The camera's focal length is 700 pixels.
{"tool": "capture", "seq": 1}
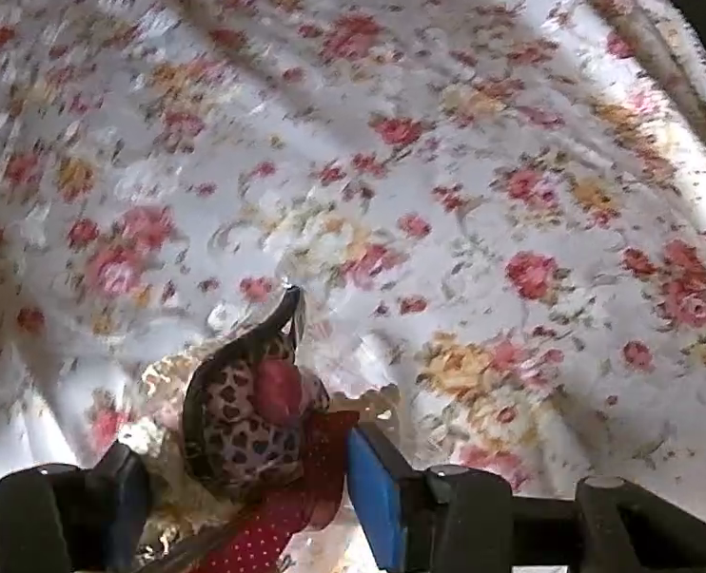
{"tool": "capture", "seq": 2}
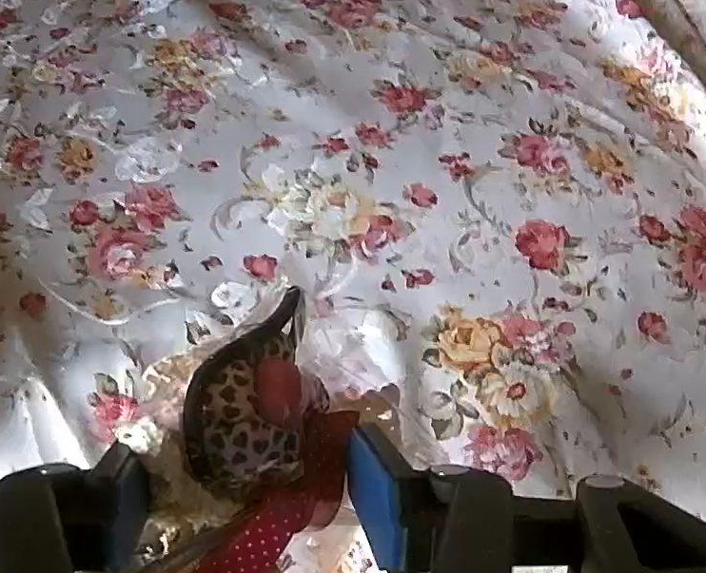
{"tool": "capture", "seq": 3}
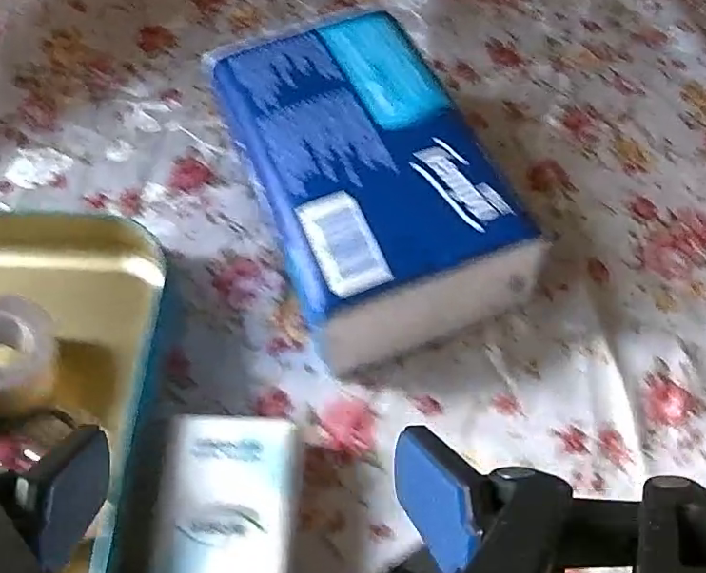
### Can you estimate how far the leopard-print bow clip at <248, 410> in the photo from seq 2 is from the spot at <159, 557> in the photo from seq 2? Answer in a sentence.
distance from the spot at <159, 557> in the photo from seq 2 to the leopard-print bow clip at <248, 410> in the photo from seq 2 is roughly 3.3 cm

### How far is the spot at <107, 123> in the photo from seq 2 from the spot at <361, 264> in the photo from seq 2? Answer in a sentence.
The actual distance between the spot at <107, 123> in the photo from seq 2 and the spot at <361, 264> in the photo from seq 2 is close to 16.6 cm.

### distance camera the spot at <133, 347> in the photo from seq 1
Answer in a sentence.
The spot at <133, 347> in the photo from seq 1 sits 28.1 cm from the camera.

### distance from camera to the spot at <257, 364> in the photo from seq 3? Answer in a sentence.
The distance from the camera to the spot at <257, 364> in the photo from seq 3 is 29.8 cm.

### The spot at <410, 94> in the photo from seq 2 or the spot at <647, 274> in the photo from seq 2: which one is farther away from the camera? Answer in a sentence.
Between the spot at <410, 94> in the photo from seq 2 and the spot at <647, 274> in the photo from seq 2, the greater distance from the camera belongs to the spot at <410, 94> in the photo from seq 2.

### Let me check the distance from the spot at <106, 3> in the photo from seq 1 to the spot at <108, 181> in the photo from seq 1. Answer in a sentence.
The distance from the spot at <106, 3> in the photo from seq 1 to the spot at <108, 181> in the photo from seq 1 is 18.9 cm.

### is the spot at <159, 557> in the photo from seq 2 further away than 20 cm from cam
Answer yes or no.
No.

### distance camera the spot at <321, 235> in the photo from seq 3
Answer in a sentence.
The scene depth at the spot at <321, 235> in the photo from seq 3 is 26.2 cm.

